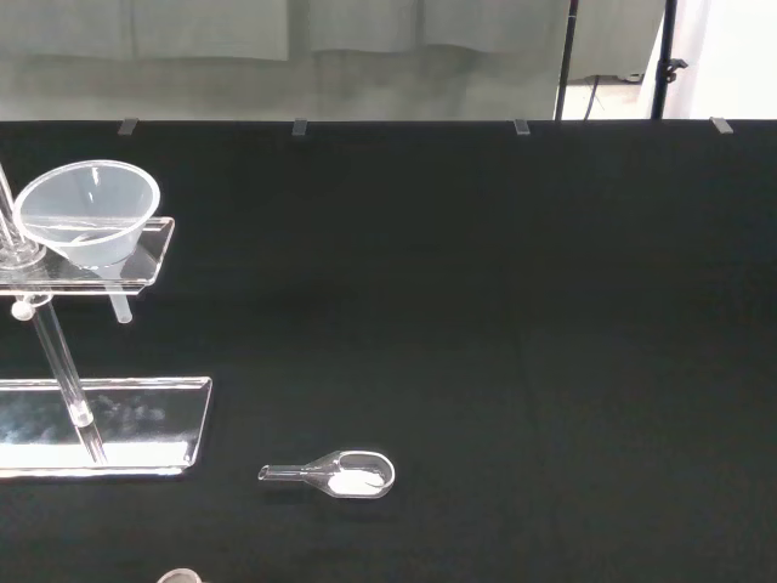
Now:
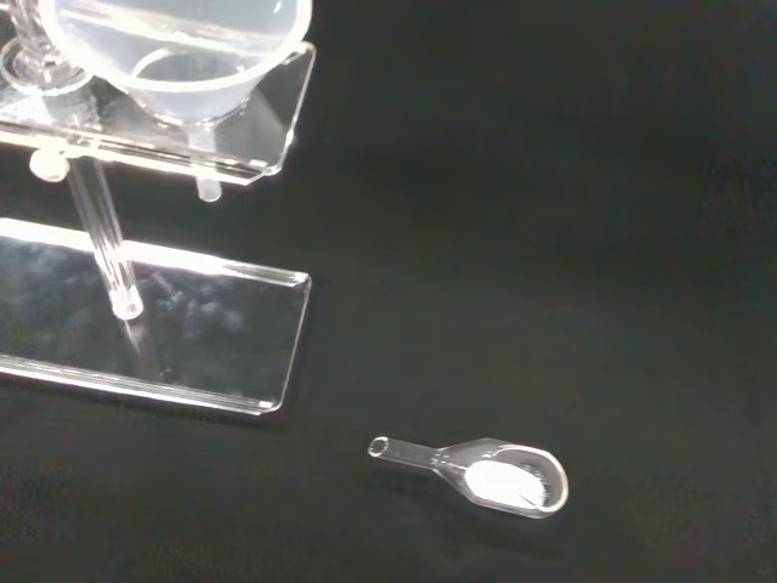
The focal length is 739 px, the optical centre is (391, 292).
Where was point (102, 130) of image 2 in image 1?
[51, 278]
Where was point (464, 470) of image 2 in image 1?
[323, 475]
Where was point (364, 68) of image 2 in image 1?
[243, 242]
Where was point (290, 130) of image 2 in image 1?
[159, 262]
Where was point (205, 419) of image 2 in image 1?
[142, 480]
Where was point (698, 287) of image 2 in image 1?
[487, 340]
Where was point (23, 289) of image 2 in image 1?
[8, 421]
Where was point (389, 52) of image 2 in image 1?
[260, 229]
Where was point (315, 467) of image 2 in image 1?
[222, 496]
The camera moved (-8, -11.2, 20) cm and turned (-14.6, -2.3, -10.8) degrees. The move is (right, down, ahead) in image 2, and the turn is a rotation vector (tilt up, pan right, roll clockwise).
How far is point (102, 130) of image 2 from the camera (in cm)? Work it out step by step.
Same point in image 1: (51, 278)
Lens distortion: small
Corrected for the turn = (51, 278) rotated by (14.6, 2.3, 10.8) degrees = (98, 23)
Shift in y = 23 - 130 = -107 px
Pixels from centre = 23 - 292 = -269 px
Depth = (focal length · move down - pixels from centre · move ahead) / shift = (739 · (-11.2) - (-269) · 20) / (-107) = (-8276.8 - (-5380)) / (-107) = -2896.8 / (-107) = 27.1 cm
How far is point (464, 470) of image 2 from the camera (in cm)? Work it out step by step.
Same point in image 1: (323, 475)
Lens distortion: small
Corrected for the turn = (323, 475) rotated by (14.6, 2.3, 10.8) degrees = (340, 271)
Shift in y = 271 - 470 = -199 px
Pixels from centre = 271 - 292 = -21 px
Depth = (focal length · move down - pixels from centre · move ahead) / shift = (739 · (-11.2) - (-21) · 20) / (-199) = (-8276.8 - (-420)) / (-199) = -7856.8 / (-199) = 39.5 cm
